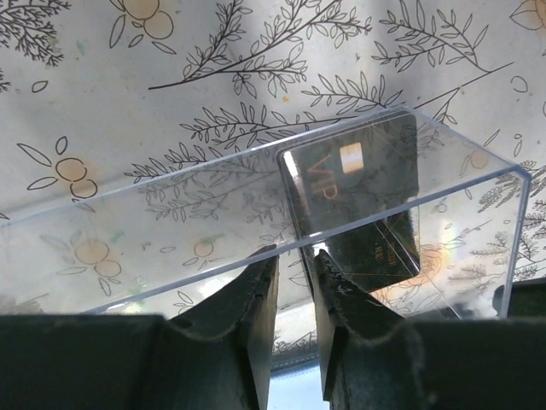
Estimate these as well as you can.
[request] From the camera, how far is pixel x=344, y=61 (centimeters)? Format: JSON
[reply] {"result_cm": 13.0}
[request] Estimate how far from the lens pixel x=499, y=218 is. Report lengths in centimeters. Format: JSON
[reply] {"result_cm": 18.5}
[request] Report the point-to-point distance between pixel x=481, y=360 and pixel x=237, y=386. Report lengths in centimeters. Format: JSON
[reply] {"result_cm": 4.2}
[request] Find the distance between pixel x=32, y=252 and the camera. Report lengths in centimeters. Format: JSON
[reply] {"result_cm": 14.6}
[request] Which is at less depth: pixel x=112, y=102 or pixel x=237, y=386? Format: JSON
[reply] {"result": "pixel x=237, y=386"}
